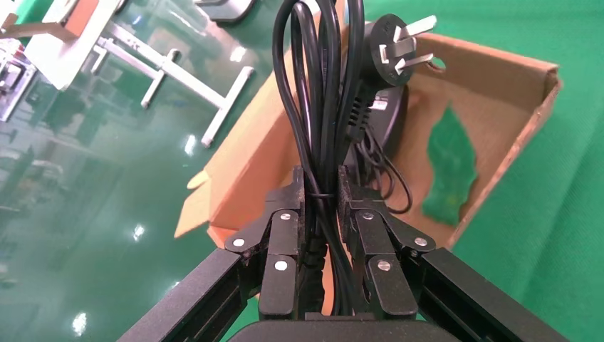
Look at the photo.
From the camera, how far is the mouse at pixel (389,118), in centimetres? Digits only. 28.6
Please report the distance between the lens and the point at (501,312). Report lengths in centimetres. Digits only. 8.0
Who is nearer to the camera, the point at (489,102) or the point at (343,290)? point at (343,290)
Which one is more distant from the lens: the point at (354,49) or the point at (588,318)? point at (588,318)
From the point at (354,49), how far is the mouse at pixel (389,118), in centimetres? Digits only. 15.8
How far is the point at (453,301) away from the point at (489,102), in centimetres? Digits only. 21.7
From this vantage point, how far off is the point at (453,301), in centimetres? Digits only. 9.1
